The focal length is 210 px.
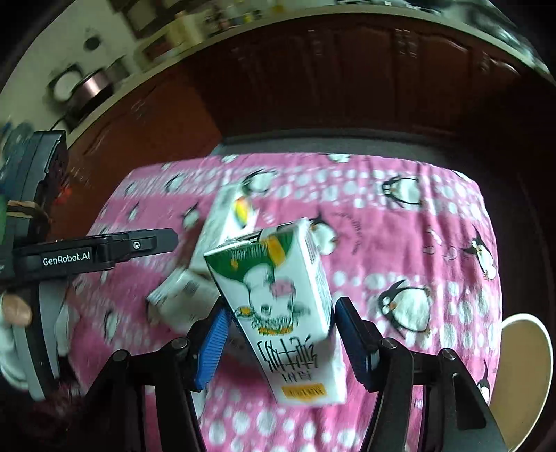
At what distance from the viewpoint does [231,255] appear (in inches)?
3.65

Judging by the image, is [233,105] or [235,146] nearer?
[233,105]

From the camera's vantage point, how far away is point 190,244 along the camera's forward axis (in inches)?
10.63

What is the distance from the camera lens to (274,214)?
0.252 m

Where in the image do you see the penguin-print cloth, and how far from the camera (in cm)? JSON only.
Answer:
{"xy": [400, 243], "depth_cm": 18.7}

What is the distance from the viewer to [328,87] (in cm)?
84.9

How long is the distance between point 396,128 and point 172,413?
1307 millimetres

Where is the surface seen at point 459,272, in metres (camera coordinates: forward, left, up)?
(0.150, -0.171, -0.024)

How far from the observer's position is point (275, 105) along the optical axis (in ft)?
3.397

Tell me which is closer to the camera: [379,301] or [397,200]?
[379,301]

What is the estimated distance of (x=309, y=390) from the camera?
110 millimetres

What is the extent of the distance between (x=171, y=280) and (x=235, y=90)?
4.098ft

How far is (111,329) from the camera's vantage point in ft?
0.774

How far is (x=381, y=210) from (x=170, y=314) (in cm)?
23.4

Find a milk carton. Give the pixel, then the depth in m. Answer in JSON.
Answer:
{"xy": [278, 309], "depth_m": 0.095}

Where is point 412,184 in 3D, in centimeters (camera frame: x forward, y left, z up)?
(21.4, -15.9, 7.5)

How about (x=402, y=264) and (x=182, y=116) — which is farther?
(x=182, y=116)

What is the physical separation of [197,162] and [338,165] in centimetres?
27.4

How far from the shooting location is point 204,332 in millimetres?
85
